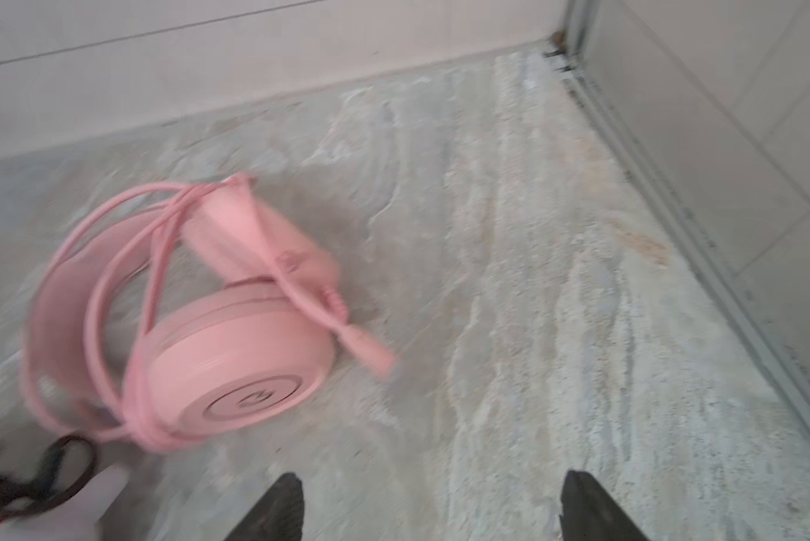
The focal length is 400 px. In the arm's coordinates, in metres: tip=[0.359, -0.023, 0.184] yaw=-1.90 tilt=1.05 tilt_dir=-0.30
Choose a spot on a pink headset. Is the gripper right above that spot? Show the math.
Pink headset: at (229, 353)
Spot straight below the gripper: (443, 529)
Error right in the picture: about -0.102 m
Error up in the picture: about 0.068 m
Picture right, in the arm's axes = (cos(yaw), sin(yaw)) = (cos(-1.90), sin(-1.90)) = (-0.323, -0.946)
Picture up, in the arm's axes = (-sin(yaw), cos(yaw)) = (0.946, -0.323)
Move = error right * picture right + error up * picture up = -0.102 * (-0.323, -0.946) + 0.068 * (0.946, -0.323) = (0.097, 0.075) m
New position = tip + move = (0.359, -0.023) + (0.097, 0.075) = (0.456, 0.052) m
Length of the move = sqrt(0.097^2 + 0.075^2) = 0.123 m
Lined up (within 0.02 m)? 0.123 >= 0.02, so no
